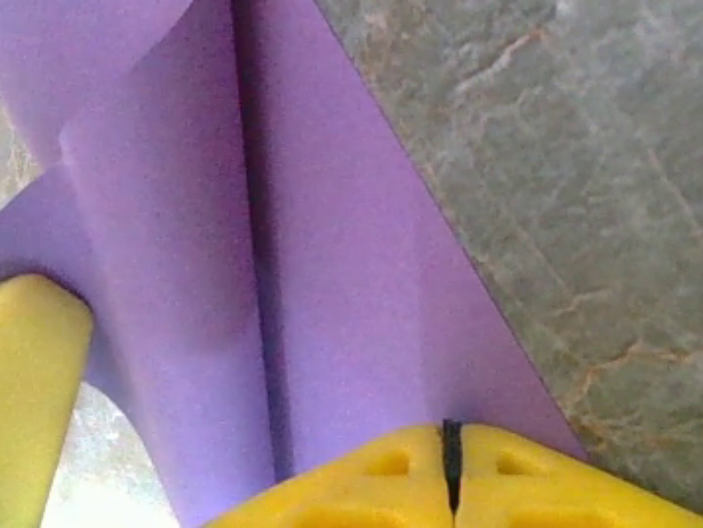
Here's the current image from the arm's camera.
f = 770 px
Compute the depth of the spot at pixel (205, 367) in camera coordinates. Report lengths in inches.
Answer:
The spot at pixel (205, 367) is at a depth of 4.8 in.
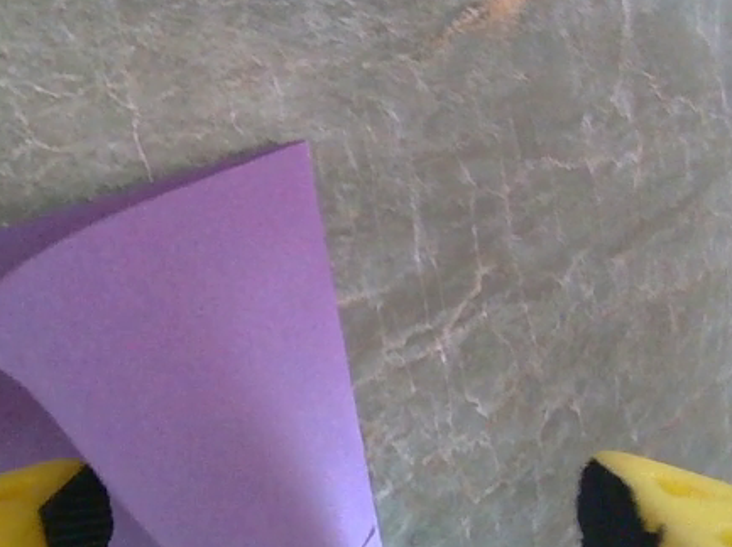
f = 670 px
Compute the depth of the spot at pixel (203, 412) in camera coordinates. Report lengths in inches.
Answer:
The spot at pixel (203, 412) is at a depth of 4.8 in.
